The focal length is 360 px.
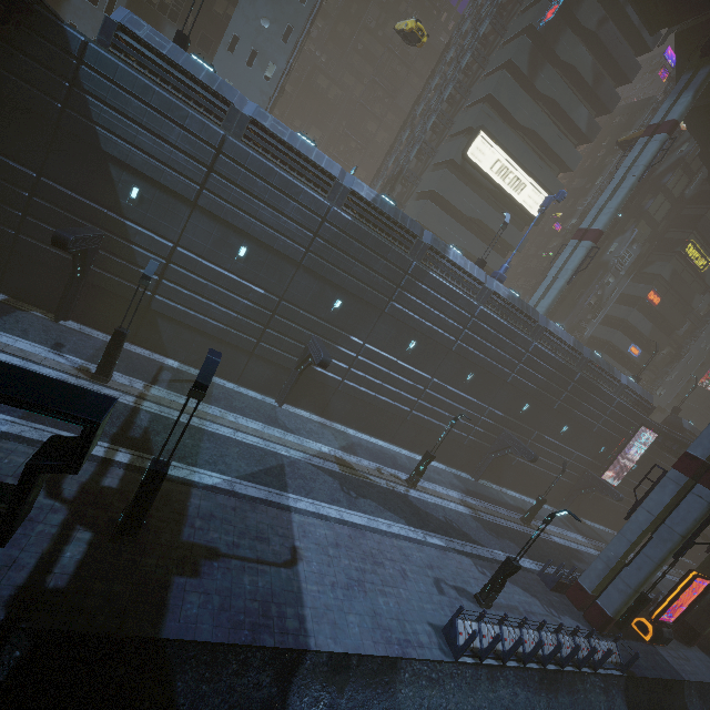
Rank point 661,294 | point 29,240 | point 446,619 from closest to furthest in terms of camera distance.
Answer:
point 446,619 < point 29,240 < point 661,294

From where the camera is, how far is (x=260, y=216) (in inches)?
739

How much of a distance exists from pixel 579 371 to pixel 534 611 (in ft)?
64.5

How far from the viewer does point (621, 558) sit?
18.7 metres

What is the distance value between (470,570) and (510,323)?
1698 centimetres

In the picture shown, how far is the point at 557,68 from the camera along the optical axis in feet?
107

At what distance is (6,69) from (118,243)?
24.0 ft

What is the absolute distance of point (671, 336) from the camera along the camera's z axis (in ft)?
151

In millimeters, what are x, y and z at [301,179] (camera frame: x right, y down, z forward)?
(-2892, -9450, 19078)

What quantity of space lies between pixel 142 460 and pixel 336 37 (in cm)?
6328

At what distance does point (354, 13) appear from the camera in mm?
50969

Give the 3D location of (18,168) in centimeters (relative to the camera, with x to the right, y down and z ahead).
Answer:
(-1476, -819, 1556)

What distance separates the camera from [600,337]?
4344 centimetres

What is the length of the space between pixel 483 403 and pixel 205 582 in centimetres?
2326

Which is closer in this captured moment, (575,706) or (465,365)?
(575,706)

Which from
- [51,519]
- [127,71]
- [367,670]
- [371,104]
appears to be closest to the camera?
[51,519]

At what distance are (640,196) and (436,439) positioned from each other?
1478 inches

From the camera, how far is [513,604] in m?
16.6

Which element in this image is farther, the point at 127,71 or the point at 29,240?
the point at 29,240

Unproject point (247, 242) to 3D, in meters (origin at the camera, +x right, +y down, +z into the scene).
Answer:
(-5.81, -6.11, 19.27)

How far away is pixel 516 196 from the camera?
34469 mm

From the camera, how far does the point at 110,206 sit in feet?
56.1

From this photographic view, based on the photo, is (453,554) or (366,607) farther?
(453,554)
